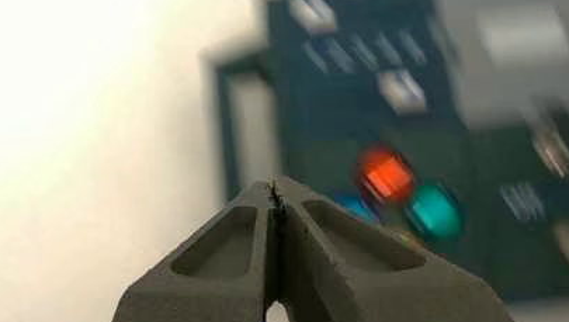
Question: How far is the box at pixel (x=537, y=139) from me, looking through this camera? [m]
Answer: ~0.376 m

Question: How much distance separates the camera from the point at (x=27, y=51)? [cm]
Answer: ~47.0 cm

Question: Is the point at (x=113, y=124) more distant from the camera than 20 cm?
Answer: yep

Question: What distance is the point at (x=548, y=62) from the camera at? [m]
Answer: ~0.384 m

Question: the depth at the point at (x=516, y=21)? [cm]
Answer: ~38.8 cm

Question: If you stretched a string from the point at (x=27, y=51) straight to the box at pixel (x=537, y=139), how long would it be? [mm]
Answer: ~377 mm

